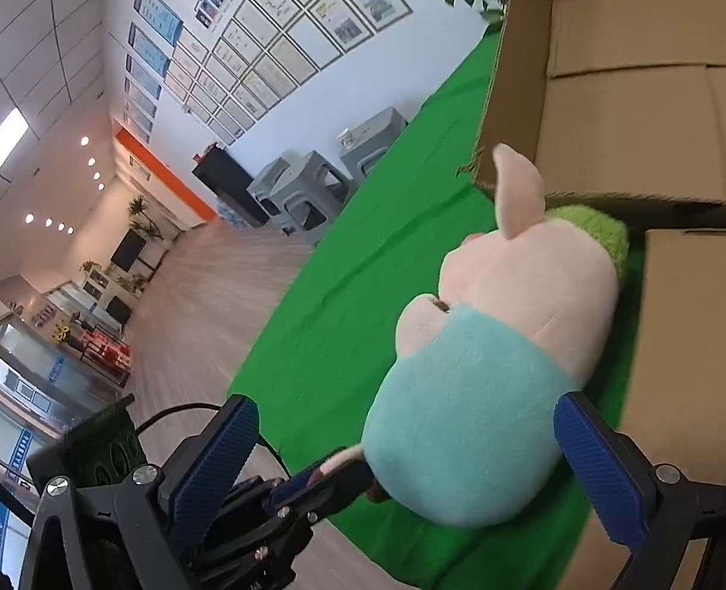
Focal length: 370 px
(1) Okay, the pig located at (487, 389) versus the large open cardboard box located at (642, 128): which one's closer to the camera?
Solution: the pig
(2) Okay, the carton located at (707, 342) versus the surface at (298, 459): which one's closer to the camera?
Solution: the carton located at (707, 342)
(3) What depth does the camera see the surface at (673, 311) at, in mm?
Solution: 138 mm
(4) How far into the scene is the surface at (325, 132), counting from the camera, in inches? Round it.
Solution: 77 in
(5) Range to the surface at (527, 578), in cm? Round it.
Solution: 15 cm
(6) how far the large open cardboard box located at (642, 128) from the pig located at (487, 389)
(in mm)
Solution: 260 mm
